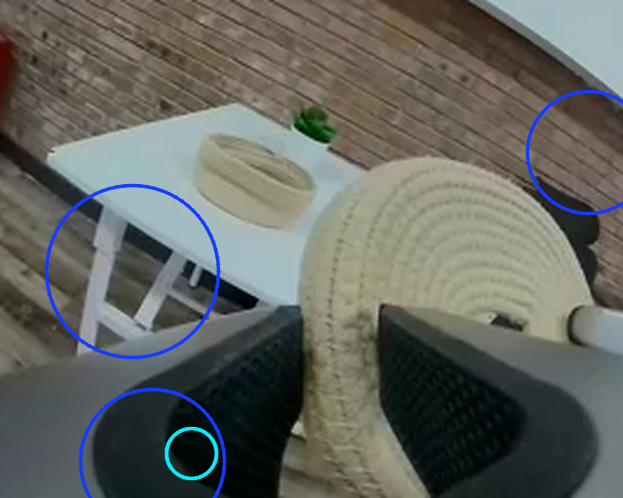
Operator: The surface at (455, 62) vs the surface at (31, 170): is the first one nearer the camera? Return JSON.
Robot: {"result": true}
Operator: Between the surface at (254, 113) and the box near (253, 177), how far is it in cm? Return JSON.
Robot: {"result_cm": 69.1}
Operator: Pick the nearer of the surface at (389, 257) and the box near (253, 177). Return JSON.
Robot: {"result": "surface at (389, 257)"}
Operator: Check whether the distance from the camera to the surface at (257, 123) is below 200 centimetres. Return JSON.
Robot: {"result": true}
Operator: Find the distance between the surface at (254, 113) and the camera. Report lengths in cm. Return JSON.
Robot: {"result_cm": 113.7}
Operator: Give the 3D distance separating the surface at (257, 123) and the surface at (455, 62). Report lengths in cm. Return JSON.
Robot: {"result_cm": 69.7}
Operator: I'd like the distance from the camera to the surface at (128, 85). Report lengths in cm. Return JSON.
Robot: {"result_cm": 115.6}
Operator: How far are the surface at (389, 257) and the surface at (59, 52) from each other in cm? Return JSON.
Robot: {"result_cm": 161.6}
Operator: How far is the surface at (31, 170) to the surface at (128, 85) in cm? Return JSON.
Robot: {"result_cm": 67.3}
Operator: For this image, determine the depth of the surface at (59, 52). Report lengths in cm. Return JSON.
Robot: {"result_cm": 111.8}
